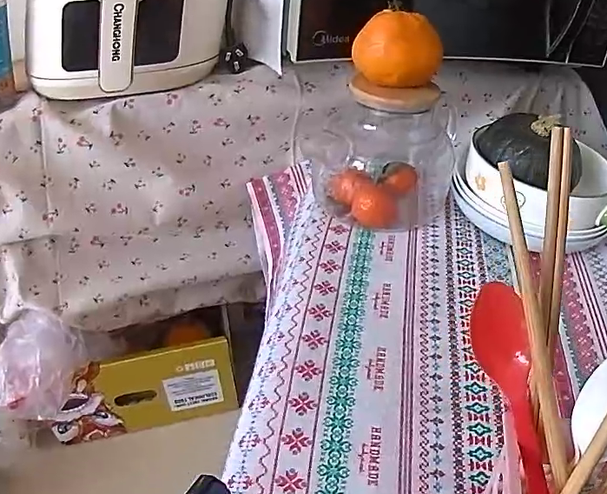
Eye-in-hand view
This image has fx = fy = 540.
Q: In the actual world, the spot at (231, 379) is how far from the spot at (554, 286)?
A: I get 54.5cm.
Q: Is it the case that the spot at (157, 230) lies farther from the camera than the spot at (554, 286)? (Y/N)
A: Y
Q: If I drew a straight line from the spot at (157, 230) to the spot at (50, 170), how long would it be?
A: It's about 14.6cm.
Q: What's the distance from my viewpoint to the spot at (194, 95)?
A: It's 56.8cm away.
